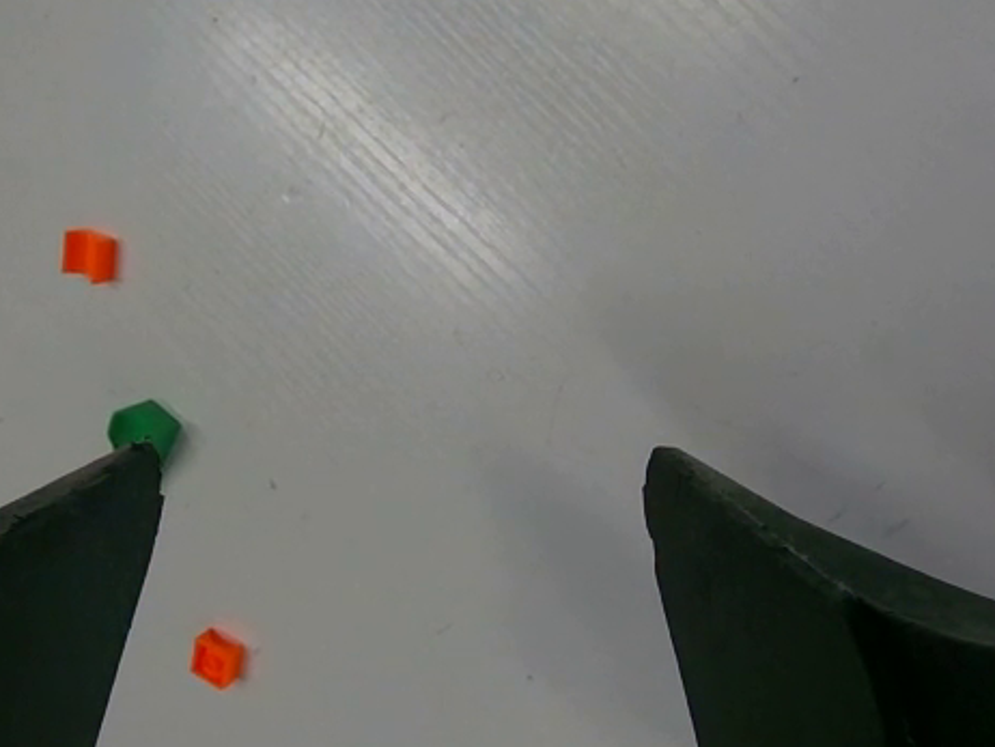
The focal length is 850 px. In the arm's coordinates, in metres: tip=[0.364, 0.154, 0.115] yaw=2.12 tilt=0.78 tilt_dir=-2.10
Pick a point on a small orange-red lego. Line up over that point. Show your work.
Small orange-red lego: at (218, 655)
Going straight down, the gripper lands at: (564, 358)
Gap right in the image ≈ -0.127 m
Gap up in the image ≈ -0.123 m
Image right, in the arm's axes = (cos(yaw), sin(yaw)) = (cos(2.12), sin(2.12)) = (-0.522, 0.853)
Image up, in the arm's axes = (-sin(yaw), cos(yaw)) = (-0.853, -0.522)
Move = gap right · image right + gap up · image up = -0.127 · (-0.522, 0.853) + (-0.123) · (-0.853, -0.522) = (0.171, -0.044) m
Target = tip + move = (0.364, 0.154) + (0.171, -0.044) = (0.535, 0.110) m
Distance to move = √(0.171² + (-0.044)²) = 0.177 m
Already lined up (within 0.02 m)? 0.177 ≥ 0.02, so no
